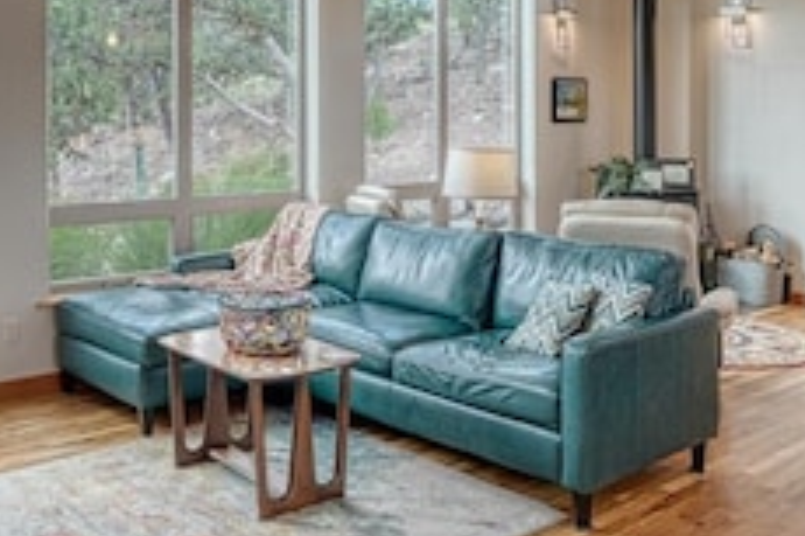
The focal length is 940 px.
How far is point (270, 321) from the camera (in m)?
3.46
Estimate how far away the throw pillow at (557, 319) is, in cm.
365.2
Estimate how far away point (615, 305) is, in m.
3.56
